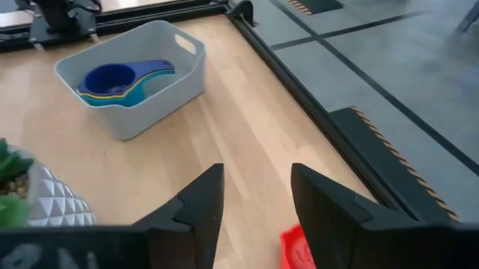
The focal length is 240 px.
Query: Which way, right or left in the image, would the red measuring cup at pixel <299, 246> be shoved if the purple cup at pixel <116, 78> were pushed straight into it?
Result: right
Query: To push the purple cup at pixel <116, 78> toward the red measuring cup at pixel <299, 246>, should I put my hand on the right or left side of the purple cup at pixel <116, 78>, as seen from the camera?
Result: left
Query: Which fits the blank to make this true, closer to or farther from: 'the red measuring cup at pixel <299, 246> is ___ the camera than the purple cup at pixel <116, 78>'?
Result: closer to
